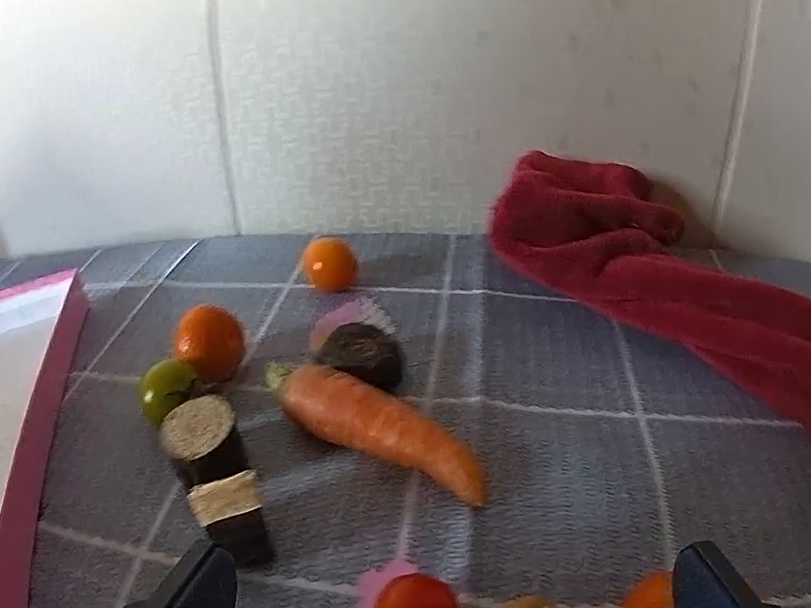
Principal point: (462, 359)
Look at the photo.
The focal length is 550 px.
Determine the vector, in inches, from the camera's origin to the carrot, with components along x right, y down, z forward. (-2.1, 0.3, 9.0)
